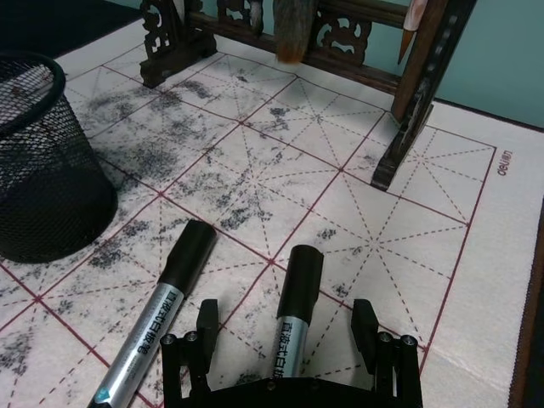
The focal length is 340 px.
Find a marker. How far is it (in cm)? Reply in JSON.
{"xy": [189, 254], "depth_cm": 20.0}
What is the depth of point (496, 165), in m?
0.270
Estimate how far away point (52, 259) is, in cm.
21.2
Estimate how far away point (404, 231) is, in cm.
22.9
